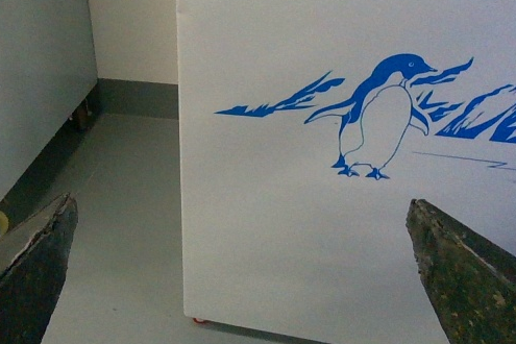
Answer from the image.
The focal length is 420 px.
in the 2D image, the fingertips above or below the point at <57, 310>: above
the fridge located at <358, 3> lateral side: right
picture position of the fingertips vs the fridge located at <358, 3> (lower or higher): lower
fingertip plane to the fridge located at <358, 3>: 24.9 centimeters
